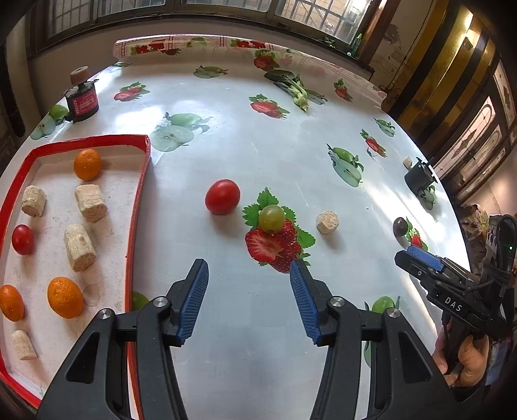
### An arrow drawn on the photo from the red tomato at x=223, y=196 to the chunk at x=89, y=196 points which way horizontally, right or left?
left

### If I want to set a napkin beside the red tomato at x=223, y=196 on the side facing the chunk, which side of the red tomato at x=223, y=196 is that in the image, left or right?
left

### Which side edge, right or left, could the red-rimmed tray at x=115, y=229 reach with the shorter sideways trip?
left

